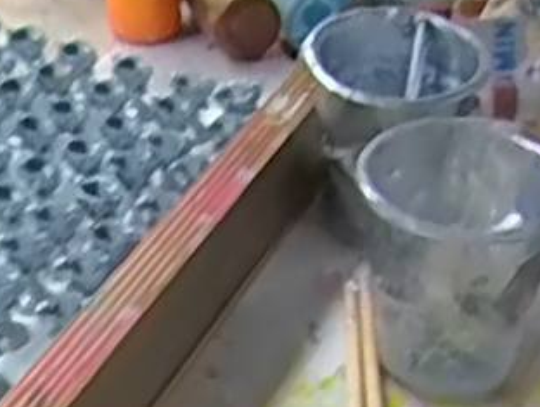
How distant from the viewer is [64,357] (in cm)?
32.0

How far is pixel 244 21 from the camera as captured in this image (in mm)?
527

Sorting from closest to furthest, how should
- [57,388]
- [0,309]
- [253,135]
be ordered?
[57,388] → [0,309] → [253,135]

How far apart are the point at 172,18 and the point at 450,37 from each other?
7.15 inches

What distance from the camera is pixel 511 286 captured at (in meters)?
0.332

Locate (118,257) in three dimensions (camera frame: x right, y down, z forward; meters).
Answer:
(-0.051, 0.018, 0.377)

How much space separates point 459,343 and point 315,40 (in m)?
0.128

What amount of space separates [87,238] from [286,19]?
20.0cm

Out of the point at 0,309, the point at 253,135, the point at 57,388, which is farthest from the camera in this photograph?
the point at 253,135

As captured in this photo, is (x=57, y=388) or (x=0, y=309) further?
(x=0, y=309)

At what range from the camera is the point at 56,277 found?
0.374m

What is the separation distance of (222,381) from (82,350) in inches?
2.58

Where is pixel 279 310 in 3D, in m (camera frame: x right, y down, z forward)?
(0.004, 0.039, 0.400)

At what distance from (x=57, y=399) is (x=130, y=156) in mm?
138

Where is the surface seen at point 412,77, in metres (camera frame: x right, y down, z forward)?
(0.056, -0.049, 0.429)

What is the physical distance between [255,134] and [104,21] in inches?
7.48

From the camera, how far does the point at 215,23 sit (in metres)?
0.525

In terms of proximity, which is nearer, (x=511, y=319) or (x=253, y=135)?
(x=511, y=319)

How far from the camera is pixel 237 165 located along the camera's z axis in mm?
396

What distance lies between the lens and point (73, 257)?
378 millimetres

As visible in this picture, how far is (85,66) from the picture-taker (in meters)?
0.485

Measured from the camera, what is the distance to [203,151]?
1.488ft
